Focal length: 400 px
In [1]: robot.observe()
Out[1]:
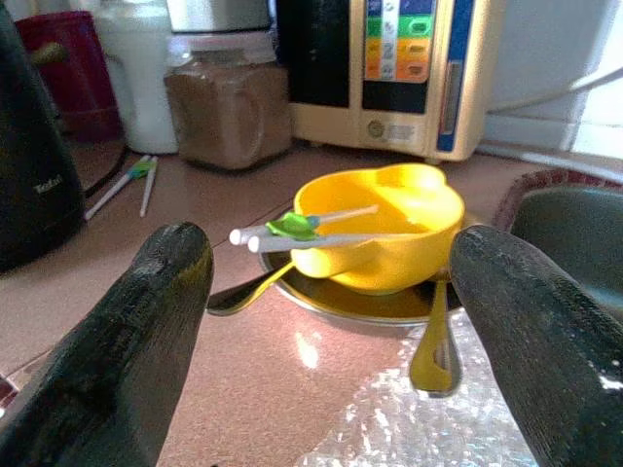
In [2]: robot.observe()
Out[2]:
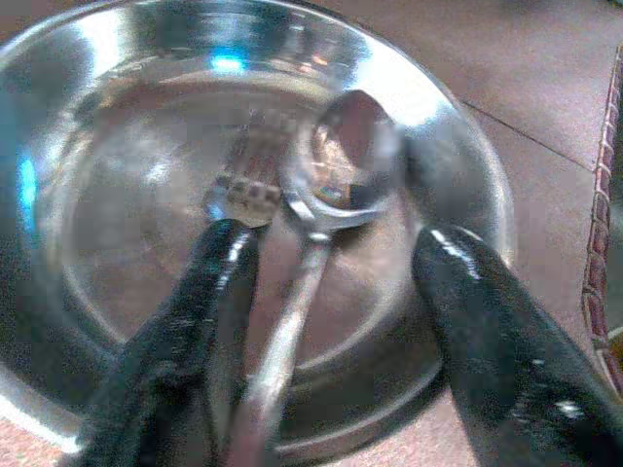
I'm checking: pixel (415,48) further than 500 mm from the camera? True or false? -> false
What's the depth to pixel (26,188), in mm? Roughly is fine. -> Looks like 132 mm.
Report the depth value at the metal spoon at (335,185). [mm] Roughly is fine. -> 144 mm.
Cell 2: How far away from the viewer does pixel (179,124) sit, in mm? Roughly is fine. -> Roughly 160 mm.
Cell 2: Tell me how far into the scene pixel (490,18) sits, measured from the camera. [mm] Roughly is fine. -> Estimated at 249 mm.
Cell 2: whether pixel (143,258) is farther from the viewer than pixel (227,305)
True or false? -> true
